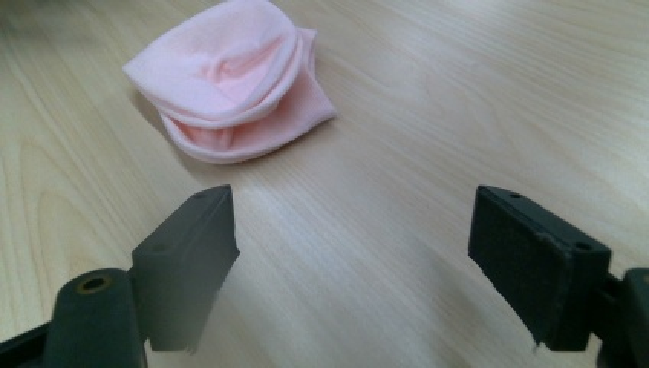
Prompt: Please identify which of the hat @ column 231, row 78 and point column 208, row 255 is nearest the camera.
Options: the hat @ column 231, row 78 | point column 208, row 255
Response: point column 208, row 255

